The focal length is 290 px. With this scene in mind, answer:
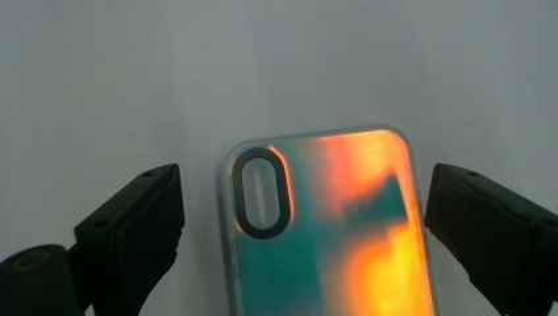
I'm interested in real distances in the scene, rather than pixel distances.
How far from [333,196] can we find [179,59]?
0.278 feet

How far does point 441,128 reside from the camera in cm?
12.4

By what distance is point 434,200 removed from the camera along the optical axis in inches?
3.49

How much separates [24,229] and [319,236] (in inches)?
4.47

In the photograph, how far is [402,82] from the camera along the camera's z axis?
0.407ft

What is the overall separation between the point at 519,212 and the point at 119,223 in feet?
0.283

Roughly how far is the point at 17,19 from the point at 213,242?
11.9 cm

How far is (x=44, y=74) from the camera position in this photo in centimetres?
11.3

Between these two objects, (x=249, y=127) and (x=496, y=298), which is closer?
(x=496, y=298)

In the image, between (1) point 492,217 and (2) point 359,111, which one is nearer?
(1) point 492,217

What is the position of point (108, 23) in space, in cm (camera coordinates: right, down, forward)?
(-7.0, -5.5, 11.6)

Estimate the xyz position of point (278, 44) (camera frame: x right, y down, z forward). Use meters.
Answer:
(0.000, -0.048, 0.121)

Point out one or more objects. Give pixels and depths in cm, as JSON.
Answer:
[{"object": "iridescent phone case", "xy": [336, 223], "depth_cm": 11.6}]

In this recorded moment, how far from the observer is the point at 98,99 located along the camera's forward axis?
0.114m

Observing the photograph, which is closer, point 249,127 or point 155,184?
point 155,184

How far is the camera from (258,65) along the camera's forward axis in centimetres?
12.0

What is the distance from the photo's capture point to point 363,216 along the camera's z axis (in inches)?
4.60

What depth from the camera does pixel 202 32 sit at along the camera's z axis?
11.9 centimetres
